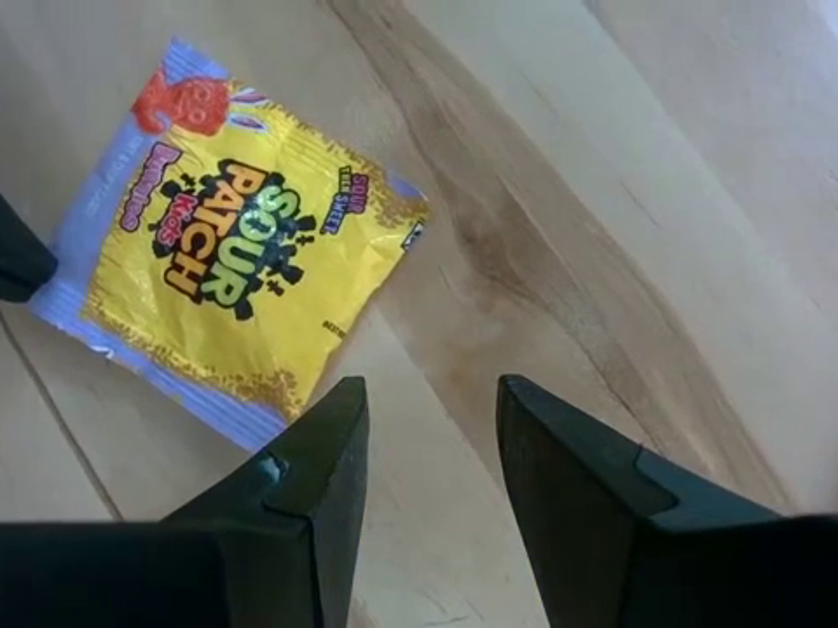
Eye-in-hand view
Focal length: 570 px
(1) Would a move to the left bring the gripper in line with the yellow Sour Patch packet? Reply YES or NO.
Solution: YES
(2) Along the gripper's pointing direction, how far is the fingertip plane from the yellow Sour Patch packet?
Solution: 1.7 in
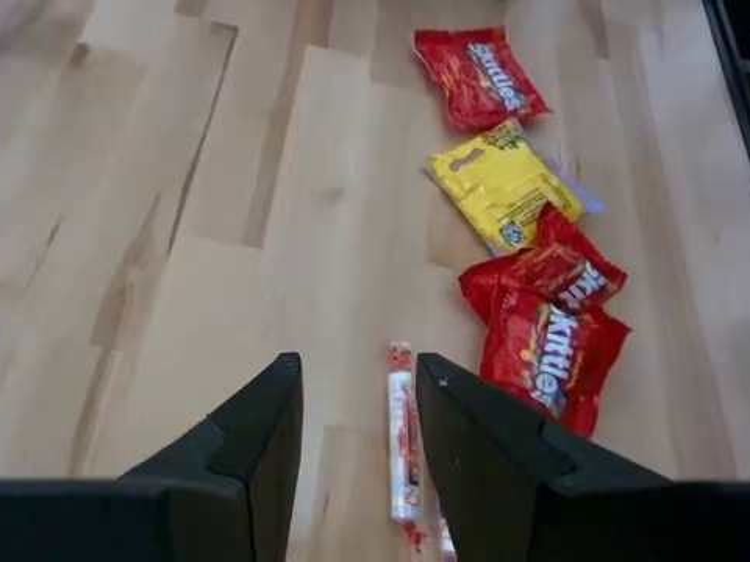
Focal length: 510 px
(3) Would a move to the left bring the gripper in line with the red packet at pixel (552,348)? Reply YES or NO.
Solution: NO
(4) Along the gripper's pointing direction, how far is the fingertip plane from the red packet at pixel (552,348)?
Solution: 4.7 in
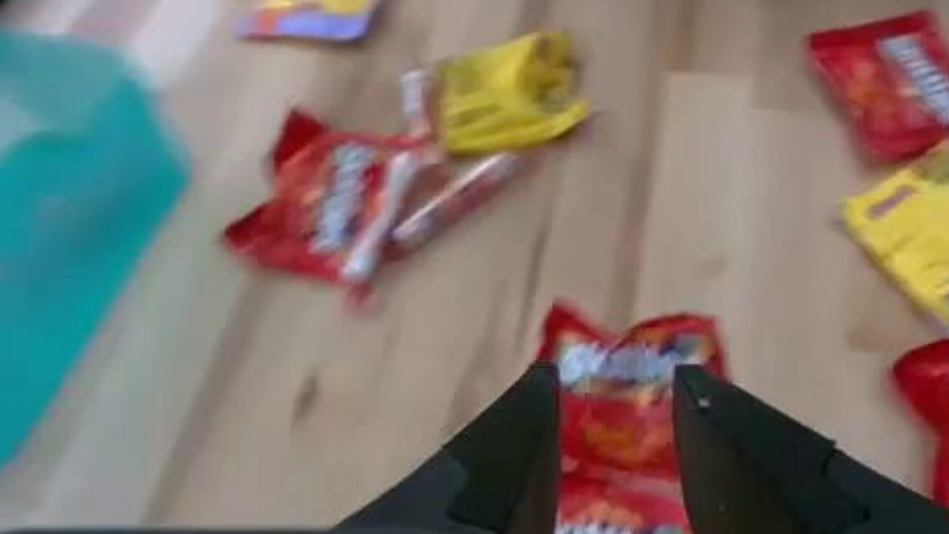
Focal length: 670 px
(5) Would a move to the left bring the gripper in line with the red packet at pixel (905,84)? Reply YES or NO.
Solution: NO
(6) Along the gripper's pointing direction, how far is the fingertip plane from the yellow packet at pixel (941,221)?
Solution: 6.7 in
